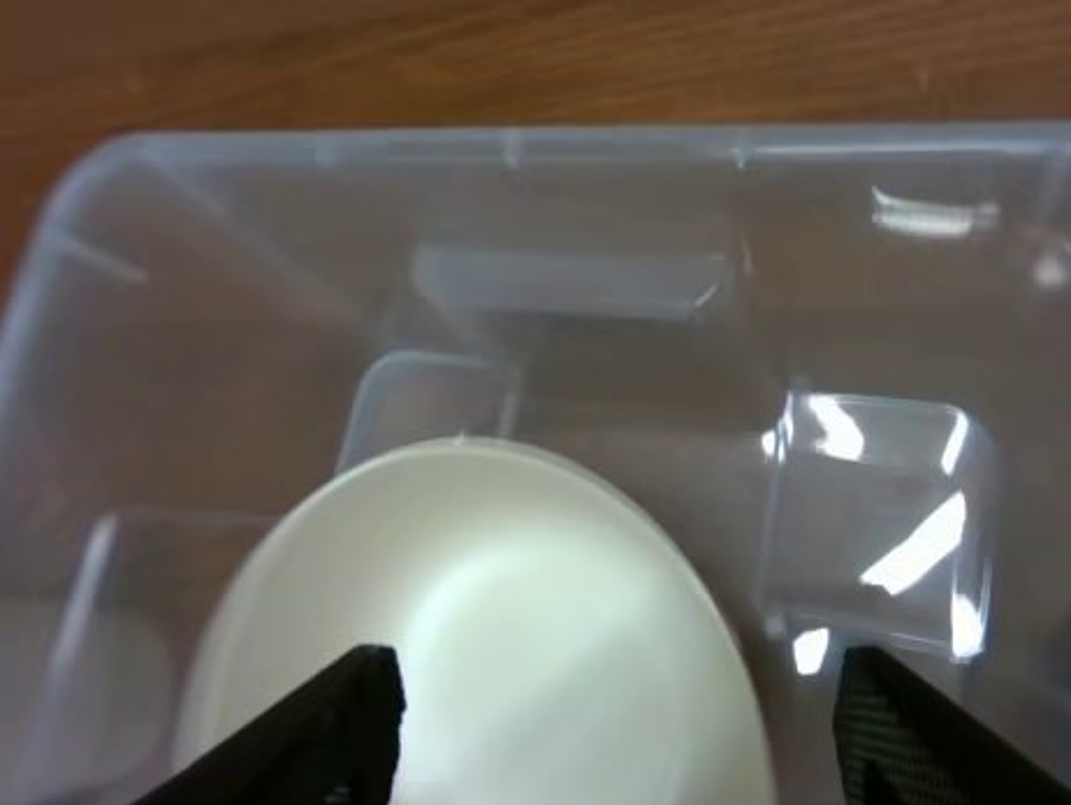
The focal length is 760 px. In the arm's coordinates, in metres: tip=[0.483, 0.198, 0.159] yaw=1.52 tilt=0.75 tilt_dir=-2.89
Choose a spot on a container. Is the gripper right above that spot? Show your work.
Container: at (902, 346)
Spot straight below the gripper: (740, 656)
Offset right in the picture ≈ 0.056 m
Offset up in the picture ≈ 0.088 m
Picture right, in the arm's axes = (cos(yaw), sin(yaw)) = (cos(1.52), sin(1.52)) = (0.051, 0.999)
Picture up, in the arm's axes = (-sin(yaw), cos(yaw)) = (-0.999, 0.051)
Move = offset right · picture right + offset up · picture up = 0.056 · (0.051, 0.999) + 0.088 · (-0.999, 0.051) = (-0.085, 0.060) m
Goal = tip + move = (0.483, 0.198) + (-0.085, 0.060) = (0.398, 0.258) m
Length of the move = √((-0.085)² + 0.060²) = 0.104 m
Lined up (within 0.02 m)? 0.104 ≥ 0.02, so no
